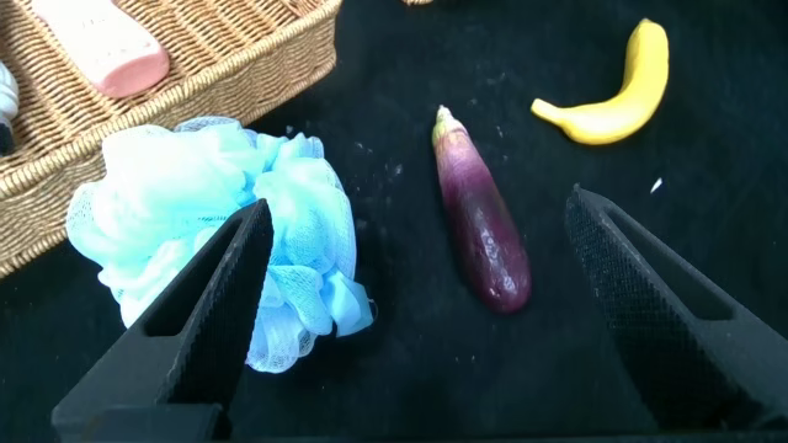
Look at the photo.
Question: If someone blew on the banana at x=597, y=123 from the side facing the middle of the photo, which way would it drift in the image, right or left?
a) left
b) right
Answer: b

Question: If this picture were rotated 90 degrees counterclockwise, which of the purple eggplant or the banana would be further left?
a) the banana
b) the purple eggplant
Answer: a

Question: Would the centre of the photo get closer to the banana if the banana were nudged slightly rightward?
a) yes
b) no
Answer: b

